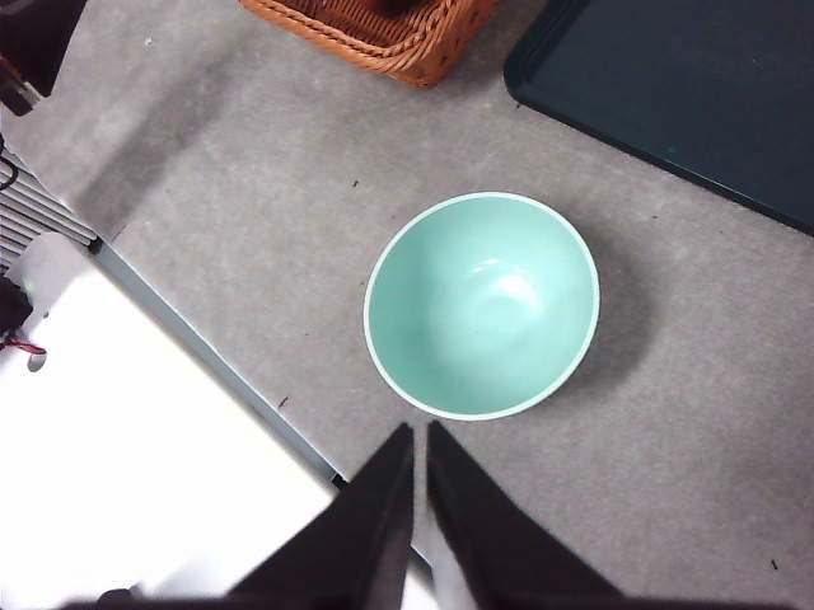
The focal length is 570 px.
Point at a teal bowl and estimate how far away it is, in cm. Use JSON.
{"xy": [482, 304], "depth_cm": 34.2}
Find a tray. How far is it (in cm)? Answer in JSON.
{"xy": [687, 95], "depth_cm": 33.7}
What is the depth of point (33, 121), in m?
0.56
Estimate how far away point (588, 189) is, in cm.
34.3
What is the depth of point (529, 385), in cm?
29.9
